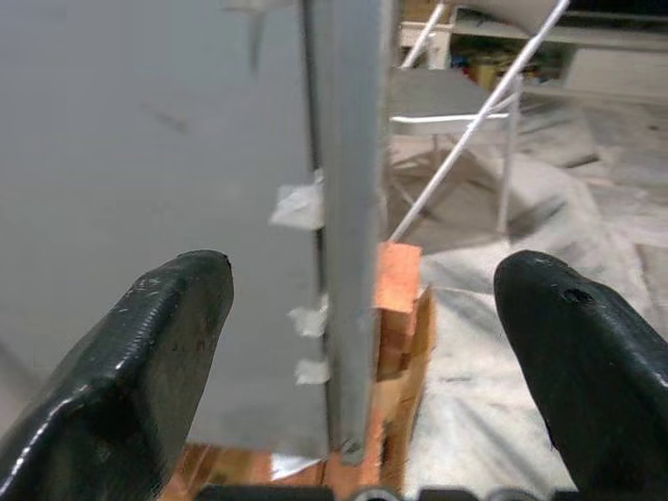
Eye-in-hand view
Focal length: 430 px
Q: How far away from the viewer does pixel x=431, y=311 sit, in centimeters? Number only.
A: 105.3
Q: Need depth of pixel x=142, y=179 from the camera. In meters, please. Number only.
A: 0.304
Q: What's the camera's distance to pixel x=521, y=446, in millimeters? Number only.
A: 838
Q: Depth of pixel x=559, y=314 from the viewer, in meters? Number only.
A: 0.076
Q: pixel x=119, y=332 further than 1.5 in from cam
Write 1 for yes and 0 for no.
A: 1
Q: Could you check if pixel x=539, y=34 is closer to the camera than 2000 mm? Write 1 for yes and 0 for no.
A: 1
